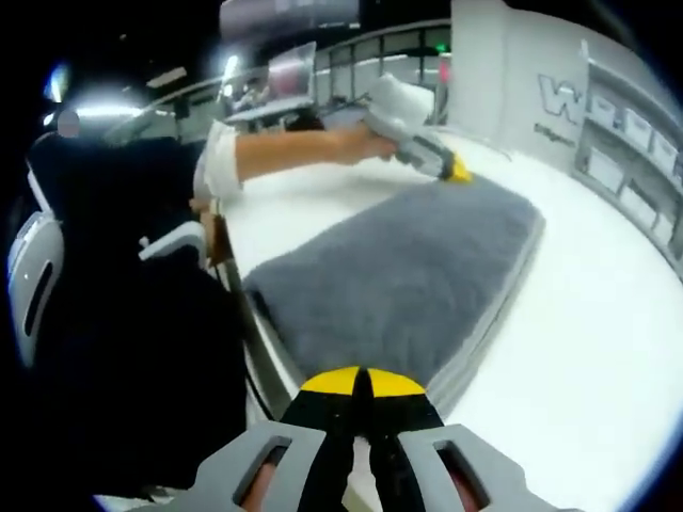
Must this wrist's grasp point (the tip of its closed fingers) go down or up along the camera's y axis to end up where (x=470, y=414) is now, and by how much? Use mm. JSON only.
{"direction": "down", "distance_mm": 38}

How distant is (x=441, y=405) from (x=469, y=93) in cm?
298.5

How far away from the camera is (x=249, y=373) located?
23.6cm

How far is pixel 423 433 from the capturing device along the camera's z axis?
56 millimetres

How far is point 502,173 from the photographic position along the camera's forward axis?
0.447m

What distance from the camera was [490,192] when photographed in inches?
10.40

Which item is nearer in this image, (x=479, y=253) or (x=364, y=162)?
(x=479, y=253)

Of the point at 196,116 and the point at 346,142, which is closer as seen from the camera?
the point at 346,142

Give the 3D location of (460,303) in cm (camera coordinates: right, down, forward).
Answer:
(6.9, 2.4, 13.6)

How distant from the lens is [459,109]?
6.630 ft

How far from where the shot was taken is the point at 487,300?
0.445ft

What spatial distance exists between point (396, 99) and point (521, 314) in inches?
9.64

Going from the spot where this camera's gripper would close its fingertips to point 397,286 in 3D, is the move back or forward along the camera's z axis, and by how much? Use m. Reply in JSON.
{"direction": "forward", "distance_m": 0.022}

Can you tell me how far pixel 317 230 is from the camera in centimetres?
25.0

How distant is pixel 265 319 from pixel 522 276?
0.245 meters

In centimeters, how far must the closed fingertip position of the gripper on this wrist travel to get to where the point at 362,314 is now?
2.8

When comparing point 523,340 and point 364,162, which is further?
point 364,162

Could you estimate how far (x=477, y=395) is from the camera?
116 mm

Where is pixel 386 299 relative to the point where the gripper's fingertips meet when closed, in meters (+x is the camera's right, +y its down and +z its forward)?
(0.009, -0.034, 0.015)

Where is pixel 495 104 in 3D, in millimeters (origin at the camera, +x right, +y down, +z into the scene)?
(1577, -1821, 1683)

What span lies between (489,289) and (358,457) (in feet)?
0.455

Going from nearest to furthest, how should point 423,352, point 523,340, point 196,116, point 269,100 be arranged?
point 423,352 < point 523,340 < point 269,100 < point 196,116

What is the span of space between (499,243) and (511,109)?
2754 millimetres

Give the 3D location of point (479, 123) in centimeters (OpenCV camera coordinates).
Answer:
(145.2, -166.8, 196.4)

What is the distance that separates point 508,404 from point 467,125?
2928mm

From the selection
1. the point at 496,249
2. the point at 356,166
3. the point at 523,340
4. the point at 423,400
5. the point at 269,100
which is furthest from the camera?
the point at 269,100

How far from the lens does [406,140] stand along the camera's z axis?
242mm
